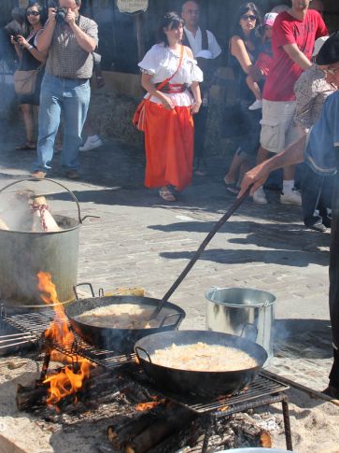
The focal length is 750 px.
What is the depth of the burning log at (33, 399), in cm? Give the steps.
Endpoints: (15, 397), (46, 397)
Physical size ≈ 16.4 cm
Apparent size = 46 − 15 = 31 px
Distance from the camera = focal length × physical size / apparent size = 750 × 16.4 / 31 = 396.8 cm
